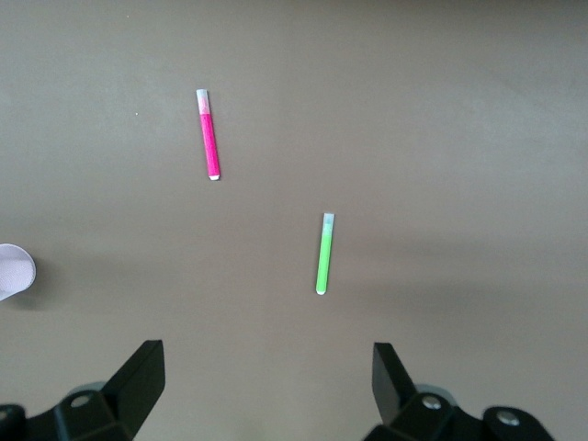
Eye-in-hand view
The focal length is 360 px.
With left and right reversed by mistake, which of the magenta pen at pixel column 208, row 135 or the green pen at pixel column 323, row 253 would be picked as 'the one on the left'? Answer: the green pen
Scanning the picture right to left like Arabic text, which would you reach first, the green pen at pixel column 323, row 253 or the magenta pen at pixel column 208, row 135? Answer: the green pen
